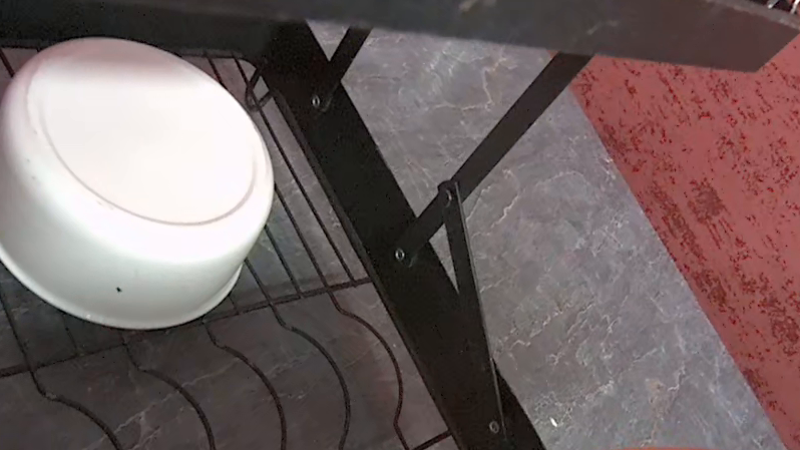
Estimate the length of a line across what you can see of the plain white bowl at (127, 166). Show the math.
True size ~ 10.9 cm
Edge pixels: (72, 314), (175, 56)
Size in pixels = sqrt((175 - 72)**2 + (314 - 56)**2) = 278 px
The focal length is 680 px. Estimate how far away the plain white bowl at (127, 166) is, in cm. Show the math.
Distance from the camera = focal length * true size / size in pixels = 680 * 10.9 / 278 = 26.7 cm
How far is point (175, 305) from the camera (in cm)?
27.3
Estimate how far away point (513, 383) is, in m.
0.436
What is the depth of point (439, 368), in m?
0.349
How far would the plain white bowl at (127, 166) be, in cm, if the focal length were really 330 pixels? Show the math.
Distance from the camera = focal length * true size / size in pixels = 330 * 10.9 / 278 = 12.9 cm
